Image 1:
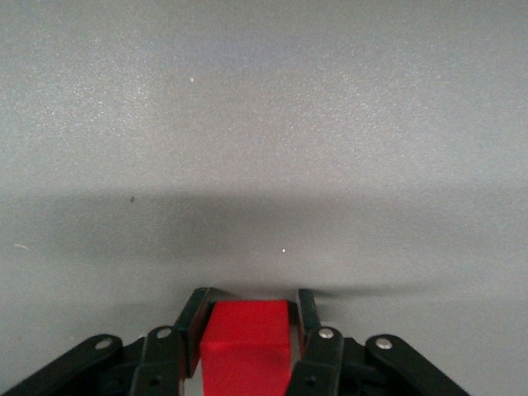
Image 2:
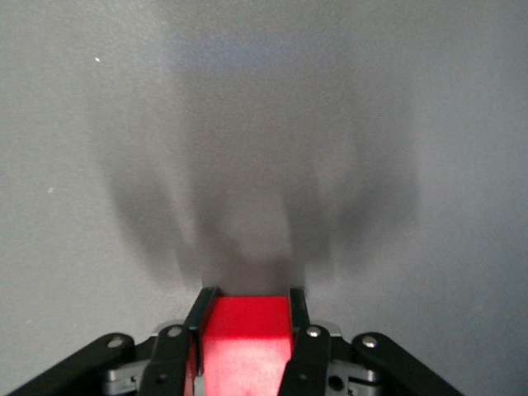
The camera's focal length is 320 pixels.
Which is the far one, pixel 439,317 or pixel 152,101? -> Pixel 439,317 is more distant.
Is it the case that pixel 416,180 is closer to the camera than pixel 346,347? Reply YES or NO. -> NO
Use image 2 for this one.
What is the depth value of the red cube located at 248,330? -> The red cube located at 248,330 sits about 12.3 cm away.
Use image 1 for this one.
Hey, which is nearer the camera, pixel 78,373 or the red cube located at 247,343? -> Pixel 78,373 is closest.
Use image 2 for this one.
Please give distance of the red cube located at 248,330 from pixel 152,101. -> Just about 10.3 cm.
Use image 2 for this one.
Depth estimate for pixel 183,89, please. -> Somewhere near 13.7 cm.
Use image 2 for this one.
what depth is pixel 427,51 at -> 14.0 cm.
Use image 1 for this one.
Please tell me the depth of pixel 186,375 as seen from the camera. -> I'd estimate 12.2 cm.
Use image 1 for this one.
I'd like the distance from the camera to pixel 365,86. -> Close to 14.0 cm.
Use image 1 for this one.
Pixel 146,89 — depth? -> It's 14.1 cm away.
